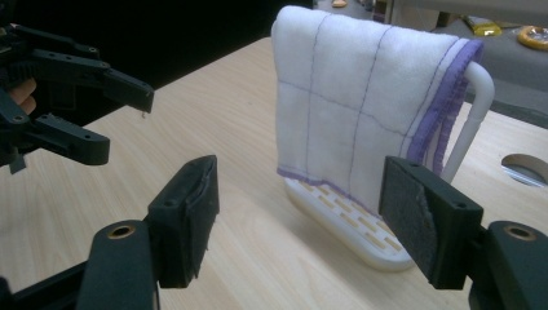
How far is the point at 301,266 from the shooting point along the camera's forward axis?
0.271 m

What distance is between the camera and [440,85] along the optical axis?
0.463 feet

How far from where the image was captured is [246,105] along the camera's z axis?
0.474 metres

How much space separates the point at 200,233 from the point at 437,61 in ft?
0.449

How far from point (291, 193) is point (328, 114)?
0.135 m

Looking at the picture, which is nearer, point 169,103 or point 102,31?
point 169,103

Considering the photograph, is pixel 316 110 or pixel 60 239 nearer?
pixel 316 110

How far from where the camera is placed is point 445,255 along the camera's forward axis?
70 mm

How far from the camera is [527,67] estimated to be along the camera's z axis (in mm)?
1465

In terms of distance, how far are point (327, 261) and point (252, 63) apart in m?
0.430

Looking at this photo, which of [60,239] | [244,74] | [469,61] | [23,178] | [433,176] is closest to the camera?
[433,176]

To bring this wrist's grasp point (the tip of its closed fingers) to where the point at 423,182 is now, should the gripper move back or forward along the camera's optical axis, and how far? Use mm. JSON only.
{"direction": "back", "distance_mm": 34}

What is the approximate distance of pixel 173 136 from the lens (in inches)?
17.31

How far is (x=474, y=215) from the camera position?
6.7 centimetres

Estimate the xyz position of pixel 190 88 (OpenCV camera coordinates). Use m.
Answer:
(-0.158, -0.127, 0.537)

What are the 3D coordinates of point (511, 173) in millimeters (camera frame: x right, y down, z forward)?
(269, 21, 315)

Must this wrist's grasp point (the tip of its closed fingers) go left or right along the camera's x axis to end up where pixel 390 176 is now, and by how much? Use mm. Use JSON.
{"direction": "right", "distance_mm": 31}

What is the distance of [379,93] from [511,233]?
11.6 centimetres

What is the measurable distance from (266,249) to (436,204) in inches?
9.31

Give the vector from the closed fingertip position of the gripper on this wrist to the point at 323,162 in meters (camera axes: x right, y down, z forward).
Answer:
(0.033, 0.000, 0.123)

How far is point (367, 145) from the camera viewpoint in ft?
0.622

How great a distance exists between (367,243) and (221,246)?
148mm

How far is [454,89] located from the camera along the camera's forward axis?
0.142 metres

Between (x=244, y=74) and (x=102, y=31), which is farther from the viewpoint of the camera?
(x=102, y=31)

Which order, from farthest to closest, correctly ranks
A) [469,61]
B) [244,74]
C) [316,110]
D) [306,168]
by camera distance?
[244,74] → [306,168] → [316,110] → [469,61]

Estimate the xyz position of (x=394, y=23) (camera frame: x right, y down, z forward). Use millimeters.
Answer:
(672, -726, 1546)

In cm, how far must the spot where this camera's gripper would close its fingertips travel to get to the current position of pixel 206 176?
4.0
